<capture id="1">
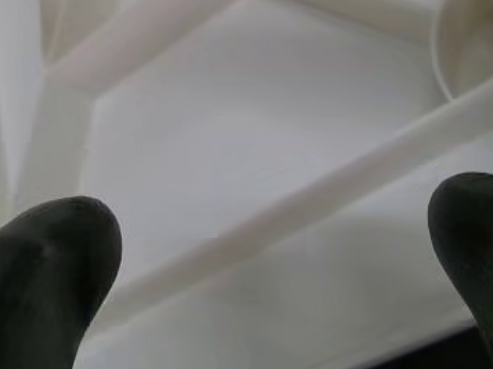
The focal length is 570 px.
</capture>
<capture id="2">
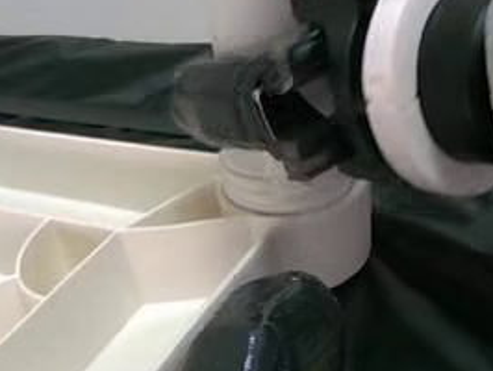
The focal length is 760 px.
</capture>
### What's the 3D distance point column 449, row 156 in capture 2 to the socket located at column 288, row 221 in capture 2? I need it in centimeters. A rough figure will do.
10cm.

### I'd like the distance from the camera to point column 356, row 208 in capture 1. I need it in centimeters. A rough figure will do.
14cm.

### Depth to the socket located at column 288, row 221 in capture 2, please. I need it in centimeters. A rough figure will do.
26cm.

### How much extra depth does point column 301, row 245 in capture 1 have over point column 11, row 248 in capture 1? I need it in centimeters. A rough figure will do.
7cm.

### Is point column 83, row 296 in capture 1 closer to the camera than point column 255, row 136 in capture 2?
Yes.

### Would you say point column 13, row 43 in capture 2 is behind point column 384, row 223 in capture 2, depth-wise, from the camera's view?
Yes.

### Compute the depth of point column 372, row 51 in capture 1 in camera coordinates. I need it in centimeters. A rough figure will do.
16cm.

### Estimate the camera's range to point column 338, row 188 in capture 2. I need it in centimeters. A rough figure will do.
26cm.

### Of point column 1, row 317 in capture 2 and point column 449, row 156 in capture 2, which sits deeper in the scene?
Point column 1, row 317 in capture 2.

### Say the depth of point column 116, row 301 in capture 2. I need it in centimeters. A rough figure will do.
26cm.

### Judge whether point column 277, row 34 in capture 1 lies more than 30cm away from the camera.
No.

